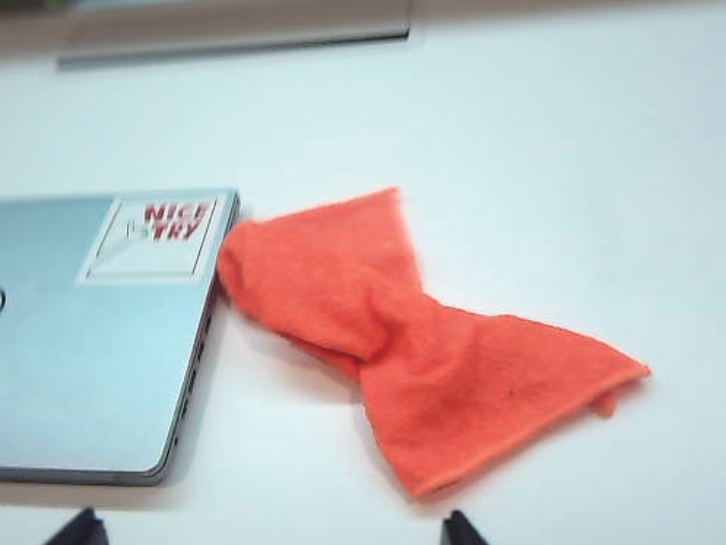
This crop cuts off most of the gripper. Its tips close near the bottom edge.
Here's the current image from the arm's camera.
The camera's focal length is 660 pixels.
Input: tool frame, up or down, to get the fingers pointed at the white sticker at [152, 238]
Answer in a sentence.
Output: To aim directly at the white sticker at [152, 238], the end effector must shift, in its own frame, down.
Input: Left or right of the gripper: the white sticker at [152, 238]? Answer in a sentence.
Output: With the gripper as reference, the white sticker at [152, 238] sits to the left.
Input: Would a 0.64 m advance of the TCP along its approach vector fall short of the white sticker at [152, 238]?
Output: No
